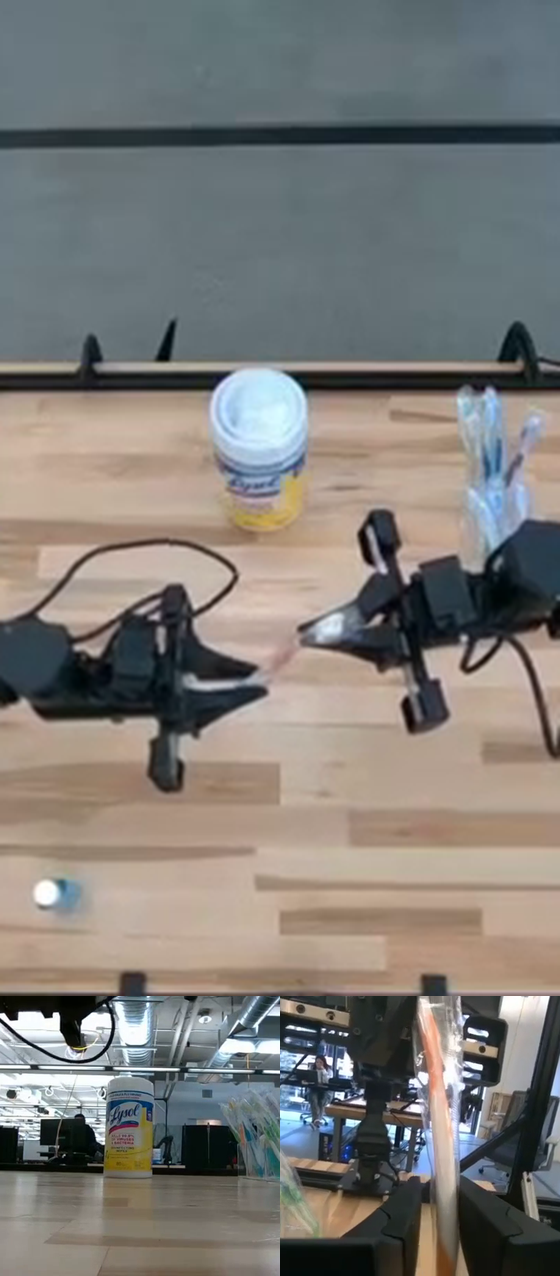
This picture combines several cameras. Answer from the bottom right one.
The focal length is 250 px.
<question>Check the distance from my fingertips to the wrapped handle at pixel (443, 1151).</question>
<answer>~19 mm</answer>
